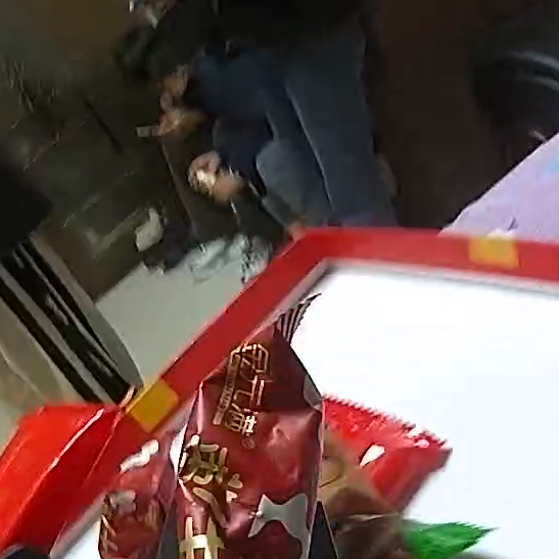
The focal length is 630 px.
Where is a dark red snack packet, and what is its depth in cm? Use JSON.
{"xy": [249, 464], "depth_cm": 9.5}
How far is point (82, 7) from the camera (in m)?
2.613
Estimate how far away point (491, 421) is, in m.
0.222
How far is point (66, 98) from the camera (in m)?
2.718
